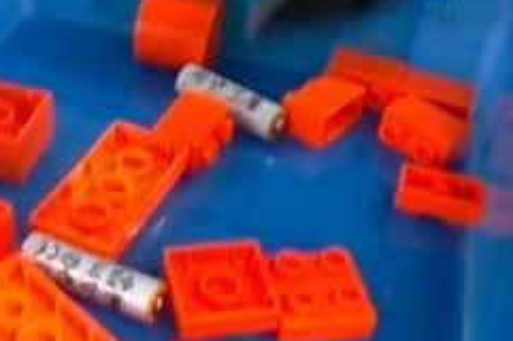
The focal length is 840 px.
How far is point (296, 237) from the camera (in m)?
0.28
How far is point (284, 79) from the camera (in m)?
0.34
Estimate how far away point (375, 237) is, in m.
0.28
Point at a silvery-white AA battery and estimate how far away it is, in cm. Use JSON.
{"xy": [260, 116], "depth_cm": 30.7}
